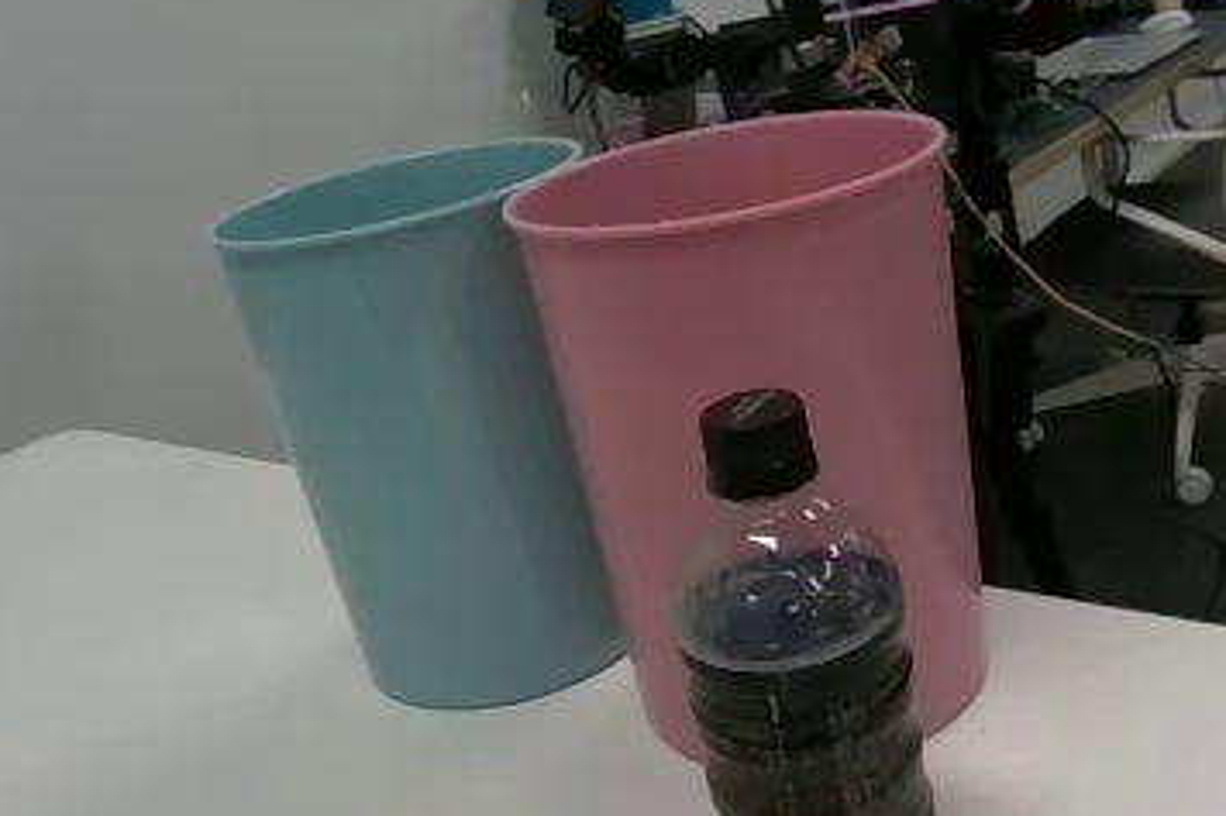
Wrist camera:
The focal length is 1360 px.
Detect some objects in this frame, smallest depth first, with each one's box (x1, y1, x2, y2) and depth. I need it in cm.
- pink bin: [506, 110, 988, 754]; 43.7 cm
- light blue bin: [214, 138, 623, 709]; 52.5 cm

